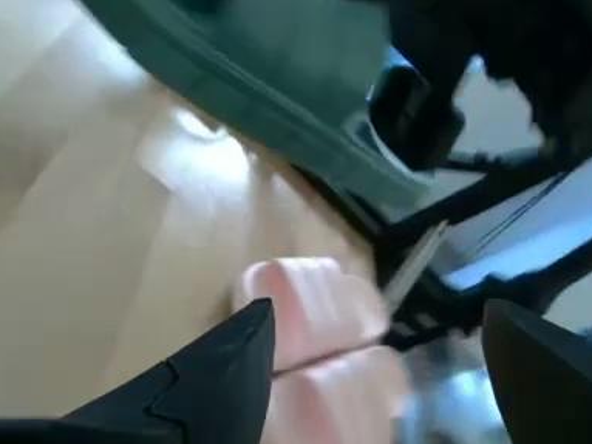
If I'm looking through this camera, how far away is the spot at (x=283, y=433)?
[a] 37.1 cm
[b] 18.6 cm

a

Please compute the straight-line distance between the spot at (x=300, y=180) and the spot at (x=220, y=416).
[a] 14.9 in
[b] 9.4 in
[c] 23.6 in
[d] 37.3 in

c

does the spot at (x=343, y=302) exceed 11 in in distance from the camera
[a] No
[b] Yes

b

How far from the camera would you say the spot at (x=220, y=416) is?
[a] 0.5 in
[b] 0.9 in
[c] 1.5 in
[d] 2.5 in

d

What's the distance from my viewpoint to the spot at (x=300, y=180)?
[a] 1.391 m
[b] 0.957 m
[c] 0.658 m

c

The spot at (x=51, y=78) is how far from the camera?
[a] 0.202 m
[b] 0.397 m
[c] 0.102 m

b

